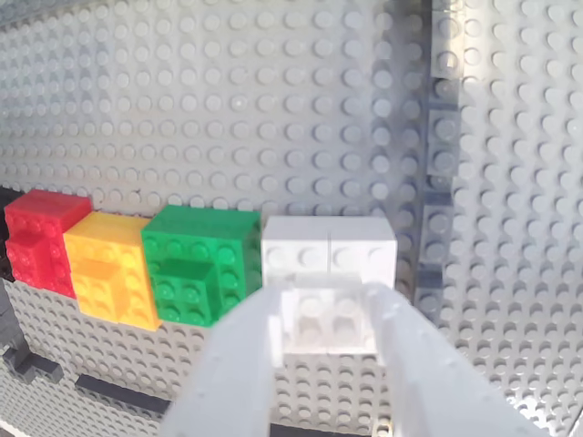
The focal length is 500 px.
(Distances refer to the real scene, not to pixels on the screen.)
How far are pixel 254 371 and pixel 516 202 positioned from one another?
9.6 centimetres

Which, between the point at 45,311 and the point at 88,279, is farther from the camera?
the point at 45,311

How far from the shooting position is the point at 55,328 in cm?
20.9

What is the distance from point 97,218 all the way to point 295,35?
97 mm

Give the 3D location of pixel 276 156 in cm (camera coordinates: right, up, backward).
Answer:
(-1.3, 1.3, -14.8)

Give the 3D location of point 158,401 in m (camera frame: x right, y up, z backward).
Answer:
(-0.078, -0.097, -0.210)

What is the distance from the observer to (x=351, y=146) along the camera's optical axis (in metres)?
0.143

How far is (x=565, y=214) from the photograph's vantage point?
0.138m

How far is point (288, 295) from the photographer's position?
113mm

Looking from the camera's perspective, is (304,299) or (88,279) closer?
(304,299)

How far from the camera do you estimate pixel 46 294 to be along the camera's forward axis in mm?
201

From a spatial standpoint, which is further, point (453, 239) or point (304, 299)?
point (453, 239)

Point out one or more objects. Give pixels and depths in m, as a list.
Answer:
- white brick [328, 319]: 0.115 m

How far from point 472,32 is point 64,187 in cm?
15.4

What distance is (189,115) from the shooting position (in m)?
0.148

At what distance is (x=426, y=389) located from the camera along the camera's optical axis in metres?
0.076

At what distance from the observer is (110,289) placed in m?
0.143

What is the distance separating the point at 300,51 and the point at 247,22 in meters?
0.018
